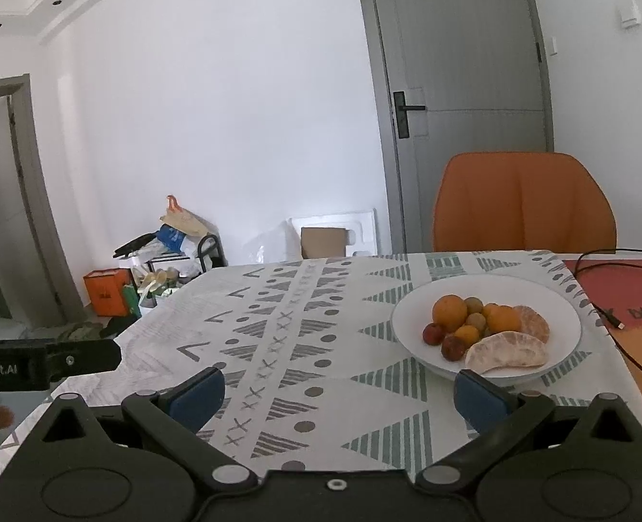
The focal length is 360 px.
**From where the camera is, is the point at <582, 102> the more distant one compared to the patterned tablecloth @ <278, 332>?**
Yes

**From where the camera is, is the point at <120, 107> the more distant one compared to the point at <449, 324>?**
Yes

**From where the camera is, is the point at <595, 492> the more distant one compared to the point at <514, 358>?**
No

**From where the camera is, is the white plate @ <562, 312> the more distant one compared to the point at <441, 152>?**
No

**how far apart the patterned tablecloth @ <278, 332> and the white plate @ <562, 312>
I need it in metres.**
0.341

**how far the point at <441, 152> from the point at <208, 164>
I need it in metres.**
1.271

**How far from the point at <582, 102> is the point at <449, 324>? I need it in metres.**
1.357

